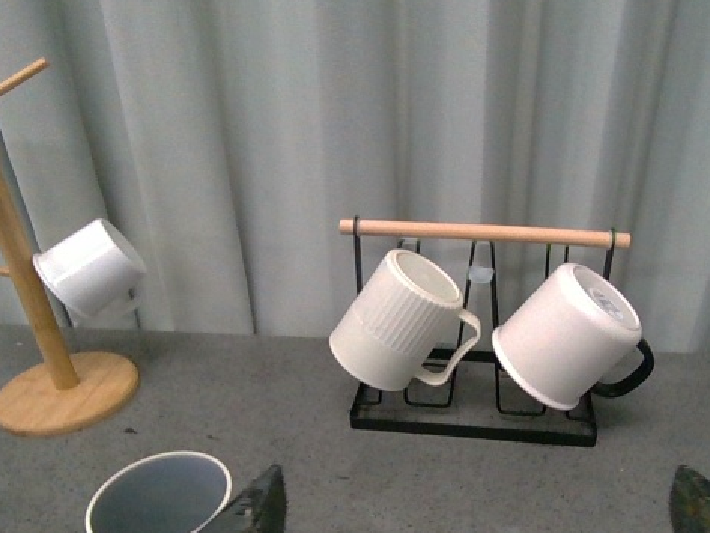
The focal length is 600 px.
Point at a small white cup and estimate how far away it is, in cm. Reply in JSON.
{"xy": [575, 327], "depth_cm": 45.1}
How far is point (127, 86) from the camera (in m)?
0.553
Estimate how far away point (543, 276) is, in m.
0.575
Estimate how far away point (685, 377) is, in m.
0.641
